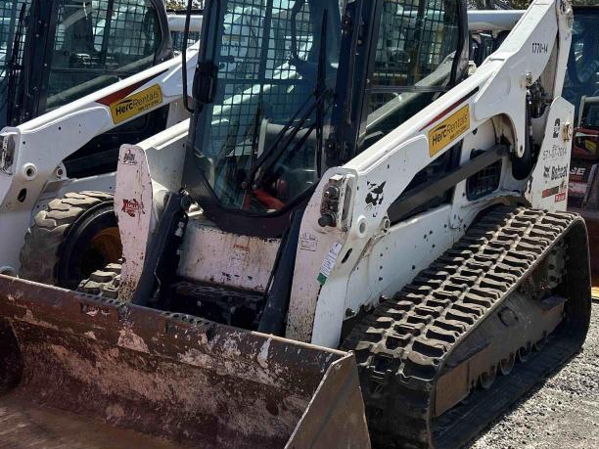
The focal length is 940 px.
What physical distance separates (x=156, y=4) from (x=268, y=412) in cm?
429

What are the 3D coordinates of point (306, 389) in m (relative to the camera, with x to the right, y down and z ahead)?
(0.03, 0.68, 3.83)

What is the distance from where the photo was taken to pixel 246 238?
4705 millimetres

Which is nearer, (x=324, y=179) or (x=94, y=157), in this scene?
(x=324, y=179)

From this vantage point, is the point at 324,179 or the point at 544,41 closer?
the point at 324,179

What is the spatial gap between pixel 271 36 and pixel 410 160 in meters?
0.96

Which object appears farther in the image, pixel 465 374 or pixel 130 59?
pixel 130 59

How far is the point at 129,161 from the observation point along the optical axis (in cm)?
490

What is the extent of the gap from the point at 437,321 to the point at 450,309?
15cm

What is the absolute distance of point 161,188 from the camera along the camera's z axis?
490 cm

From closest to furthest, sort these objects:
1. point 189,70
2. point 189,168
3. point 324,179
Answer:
1. point 324,179
2. point 189,168
3. point 189,70

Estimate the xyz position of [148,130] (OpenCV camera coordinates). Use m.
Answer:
(-1.16, -0.73, 7.39)

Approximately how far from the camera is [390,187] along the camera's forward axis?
14.6ft

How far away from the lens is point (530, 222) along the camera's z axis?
5.47m

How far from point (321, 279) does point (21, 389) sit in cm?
184

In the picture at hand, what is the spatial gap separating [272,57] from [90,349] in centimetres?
171

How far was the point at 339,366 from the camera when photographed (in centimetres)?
357

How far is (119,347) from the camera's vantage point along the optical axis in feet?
14.5

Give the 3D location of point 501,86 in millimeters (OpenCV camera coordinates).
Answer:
(1175, -804, 5383)

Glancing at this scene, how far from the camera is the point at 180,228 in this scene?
193 inches

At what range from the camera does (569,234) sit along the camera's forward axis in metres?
5.73

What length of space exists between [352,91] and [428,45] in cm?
76

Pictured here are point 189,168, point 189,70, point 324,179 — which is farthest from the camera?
point 189,70
